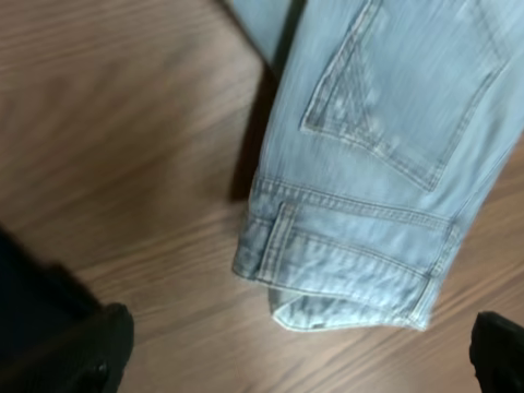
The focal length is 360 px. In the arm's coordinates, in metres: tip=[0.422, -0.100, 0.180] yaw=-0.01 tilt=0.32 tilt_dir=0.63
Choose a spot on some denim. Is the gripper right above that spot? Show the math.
Denim: at (420, 78)
Where the gripper would land: (247, 192)
Gap right in the picture ≈ 0.126 m
Gap up in the picture ≈ 0.074 m
Picture right, in the arm's axes = (cos(yaw), sin(yaw)) = (cos(-0.01), sin(-0.01)) = (1.000, -0.010)
Picture up, in the arm's axes = (-sin(yaw), cos(yaw)) = (0.010, 1.000)
Move = gap right × picture right + gap up × picture up = 0.126 × (1.000, -0.010) + 0.074 × (0.010, 1.000) = (0.127, 0.073) m
Target = tip + move = (0.422, -0.100) + (0.127, 0.073) = (0.549, -0.027) m
Distance to move = √(0.127² + 0.073²) = 0.146 m
Lined up (within 0.02 m)? 0.146 ≥ 0.02, so no
